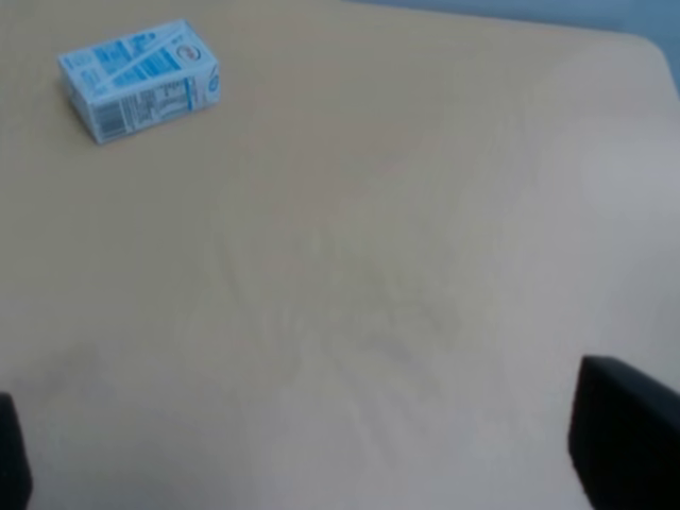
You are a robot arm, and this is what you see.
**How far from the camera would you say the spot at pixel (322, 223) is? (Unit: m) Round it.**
0.47

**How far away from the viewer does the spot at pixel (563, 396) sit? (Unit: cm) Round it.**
41

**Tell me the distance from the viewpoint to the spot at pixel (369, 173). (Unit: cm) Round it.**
50

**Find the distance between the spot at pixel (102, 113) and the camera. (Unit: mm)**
474

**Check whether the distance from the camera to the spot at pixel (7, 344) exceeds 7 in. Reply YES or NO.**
YES.

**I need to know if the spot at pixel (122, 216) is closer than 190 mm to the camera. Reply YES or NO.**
NO.

